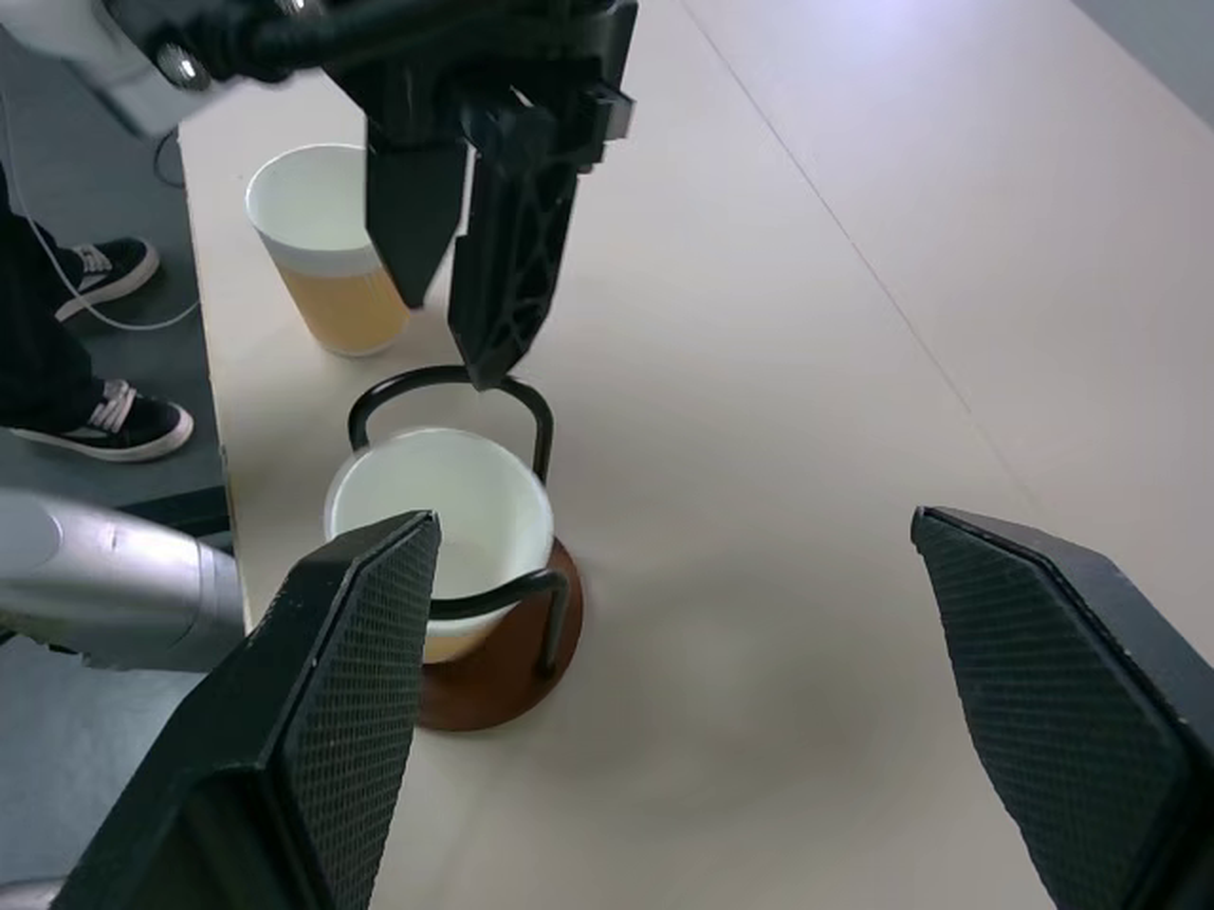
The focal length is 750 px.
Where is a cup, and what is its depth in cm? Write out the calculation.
Location: (306, 200)
Edge pixels: (296, 148), (351, 355)
Size in pixels = √((351 - 296)² + (355 - 148)²) = 214 px
Real size ≈ 10.5 cm
Distance = focal length × real size / size in pixels = 750 × 10.5 / 214 = 36.8 cm
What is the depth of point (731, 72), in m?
0.594
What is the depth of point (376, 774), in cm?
7.7
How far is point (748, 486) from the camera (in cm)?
39.4
